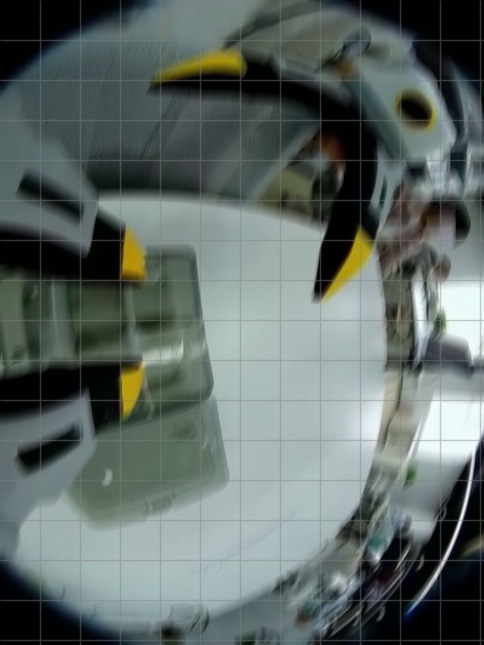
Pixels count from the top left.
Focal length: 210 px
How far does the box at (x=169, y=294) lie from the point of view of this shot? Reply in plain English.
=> From the look of it, the box at (x=169, y=294) is 0.188 meters from the camera.
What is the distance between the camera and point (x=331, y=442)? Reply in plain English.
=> Point (x=331, y=442) has a depth from the camera of 0.362 meters.
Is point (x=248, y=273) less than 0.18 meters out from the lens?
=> No
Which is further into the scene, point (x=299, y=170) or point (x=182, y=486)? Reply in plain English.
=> Of point (x=299, y=170) and point (x=182, y=486), the one farther from the camera is point (x=299, y=170).
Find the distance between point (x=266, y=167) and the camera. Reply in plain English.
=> Looking through the camera, point (x=266, y=167) is about 0.201 meters away.
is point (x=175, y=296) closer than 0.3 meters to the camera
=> Yes
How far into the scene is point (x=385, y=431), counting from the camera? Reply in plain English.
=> Point (x=385, y=431) is at a depth of 3.199 meters.
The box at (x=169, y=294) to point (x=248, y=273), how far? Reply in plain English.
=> The box at (x=169, y=294) and point (x=248, y=273) are 0.098 meters apart.
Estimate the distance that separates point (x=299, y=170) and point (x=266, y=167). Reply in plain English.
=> The actual distance between point (x=299, y=170) and point (x=266, y=167) is close to 1.853 meters.
